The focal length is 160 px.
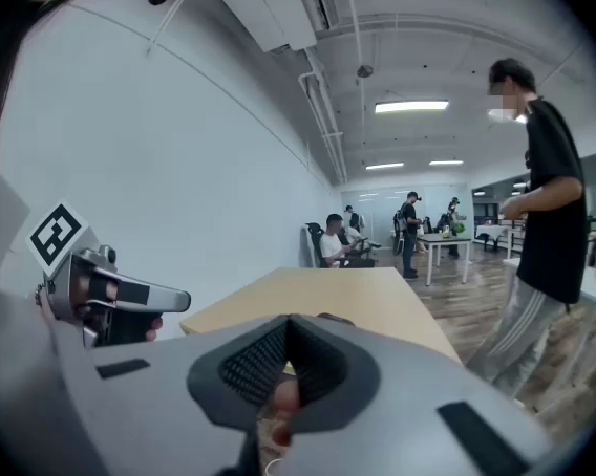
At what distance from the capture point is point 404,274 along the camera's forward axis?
106.15 inches

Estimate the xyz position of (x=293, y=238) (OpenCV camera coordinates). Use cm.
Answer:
(-5.5, 0.7, 185.7)

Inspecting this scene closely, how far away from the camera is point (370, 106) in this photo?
278.3cm

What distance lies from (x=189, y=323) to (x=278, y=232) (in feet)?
3.635

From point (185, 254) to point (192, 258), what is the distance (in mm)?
44

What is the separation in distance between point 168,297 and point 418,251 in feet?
19.331

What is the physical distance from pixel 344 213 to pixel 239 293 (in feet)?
16.737

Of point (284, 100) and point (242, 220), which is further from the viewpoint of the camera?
point (284, 100)

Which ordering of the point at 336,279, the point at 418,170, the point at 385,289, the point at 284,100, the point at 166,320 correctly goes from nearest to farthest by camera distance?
the point at 166,320 < the point at 385,289 < the point at 336,279 < the point at 284,100 < the point at 418,170

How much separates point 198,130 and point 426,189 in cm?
619.4

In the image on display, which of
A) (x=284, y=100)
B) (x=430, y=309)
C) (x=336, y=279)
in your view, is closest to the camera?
(x=336, y=279)

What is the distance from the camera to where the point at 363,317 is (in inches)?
22.42

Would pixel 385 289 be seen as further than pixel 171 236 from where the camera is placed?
Yes

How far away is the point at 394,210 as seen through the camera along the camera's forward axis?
4.959 metres

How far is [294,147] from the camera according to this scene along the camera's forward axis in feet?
6.838

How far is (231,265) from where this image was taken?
3.010 ft

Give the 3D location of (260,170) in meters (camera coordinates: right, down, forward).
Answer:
(-0.319, -0.587, 1.279)

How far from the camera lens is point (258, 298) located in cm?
81.5

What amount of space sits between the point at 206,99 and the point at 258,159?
0.628m

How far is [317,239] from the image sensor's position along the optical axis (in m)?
2.051

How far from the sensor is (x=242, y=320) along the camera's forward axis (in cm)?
59.6

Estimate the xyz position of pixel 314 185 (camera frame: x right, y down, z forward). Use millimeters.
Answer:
(318, -1019, 2945)

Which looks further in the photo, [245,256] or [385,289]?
[245,256]
